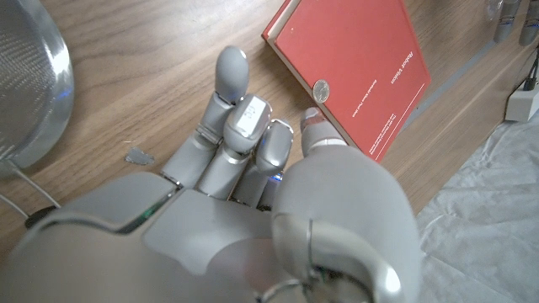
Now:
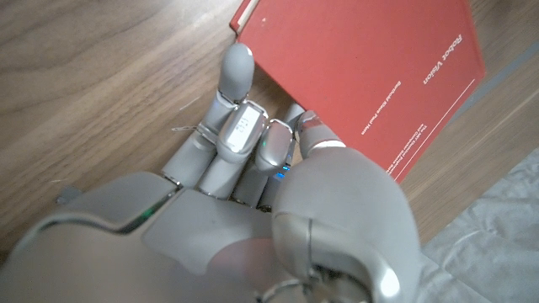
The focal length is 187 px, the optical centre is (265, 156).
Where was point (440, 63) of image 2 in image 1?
[400, 70]
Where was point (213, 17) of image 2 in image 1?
[251, 29]
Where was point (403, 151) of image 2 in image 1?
[381, 134]
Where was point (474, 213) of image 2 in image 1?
[438, 202]
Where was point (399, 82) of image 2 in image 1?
[375, 81]
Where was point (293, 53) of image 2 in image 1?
[308, 53]
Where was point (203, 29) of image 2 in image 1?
[244, 36]
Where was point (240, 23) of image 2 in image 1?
[269, 34]
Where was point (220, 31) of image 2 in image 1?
[255, 38]
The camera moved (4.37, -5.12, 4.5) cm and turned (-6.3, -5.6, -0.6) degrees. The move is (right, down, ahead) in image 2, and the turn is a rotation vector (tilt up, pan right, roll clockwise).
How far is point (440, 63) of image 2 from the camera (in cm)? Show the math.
Same point in image 1: (400, 70)
Lens distortion: small, but non-square pixels can throw off triangulation
Estimated depth ≈ 17.9 cm
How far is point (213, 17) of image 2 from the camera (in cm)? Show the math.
Same point in image 1: (251, 29)
Lens distortion: small, but non-square pixels can throw off triangulation
Estimated depth ≈ 13.7 cm
